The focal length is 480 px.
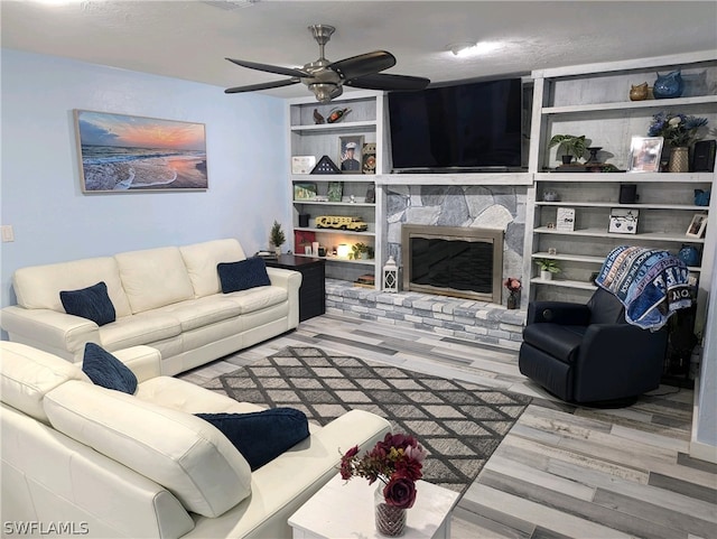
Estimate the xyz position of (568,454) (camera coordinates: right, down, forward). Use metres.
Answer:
(1.25, 1.10, 2.87)

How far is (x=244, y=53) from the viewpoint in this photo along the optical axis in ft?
12.0

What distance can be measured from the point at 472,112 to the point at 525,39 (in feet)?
4.61

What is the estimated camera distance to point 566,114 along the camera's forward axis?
4.48 metres

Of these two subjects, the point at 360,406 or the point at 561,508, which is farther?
the point at 360,406

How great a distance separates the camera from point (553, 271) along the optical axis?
458 centimetres

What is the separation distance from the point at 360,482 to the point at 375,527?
21cm

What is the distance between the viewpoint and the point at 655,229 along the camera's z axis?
13.8ft

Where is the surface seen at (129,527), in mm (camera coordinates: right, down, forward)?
(-673, 757, 1420)

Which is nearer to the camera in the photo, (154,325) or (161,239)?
(154,325)

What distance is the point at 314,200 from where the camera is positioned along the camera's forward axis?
6074 mm

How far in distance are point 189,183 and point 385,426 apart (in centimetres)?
374

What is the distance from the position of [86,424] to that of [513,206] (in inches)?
169

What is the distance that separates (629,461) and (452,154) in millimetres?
3215

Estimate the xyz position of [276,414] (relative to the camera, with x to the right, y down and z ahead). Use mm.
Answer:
(-306, 538, 1798)

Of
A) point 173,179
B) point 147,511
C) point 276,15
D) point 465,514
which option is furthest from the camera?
point 173,179

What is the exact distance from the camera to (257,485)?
1622 mm

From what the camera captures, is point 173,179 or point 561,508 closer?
point 561,508

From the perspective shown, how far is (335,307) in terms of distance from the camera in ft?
18.8

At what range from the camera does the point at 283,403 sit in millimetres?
3500

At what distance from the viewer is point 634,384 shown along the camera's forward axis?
11.0ft

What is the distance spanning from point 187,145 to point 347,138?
1.89 meters

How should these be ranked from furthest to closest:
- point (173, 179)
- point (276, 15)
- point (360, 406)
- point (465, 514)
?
point (173, 179)
point (360, 406)
point (276, 15)
point (465, 514)
